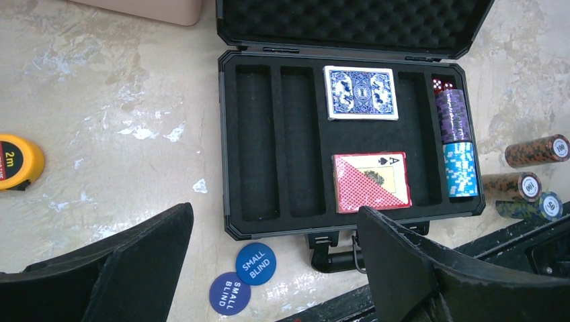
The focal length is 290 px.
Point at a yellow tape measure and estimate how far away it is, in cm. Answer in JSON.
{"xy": [22, 162], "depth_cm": 28.6}
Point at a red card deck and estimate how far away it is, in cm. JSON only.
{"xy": [371, 178], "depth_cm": 33.0}
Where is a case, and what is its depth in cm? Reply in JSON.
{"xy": [396, 35], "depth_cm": 37.2}
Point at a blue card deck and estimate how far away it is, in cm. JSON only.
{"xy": [361, 94], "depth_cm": 34.5}
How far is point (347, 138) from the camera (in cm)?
33.8
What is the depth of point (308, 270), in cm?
36.0
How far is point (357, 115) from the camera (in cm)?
33.9
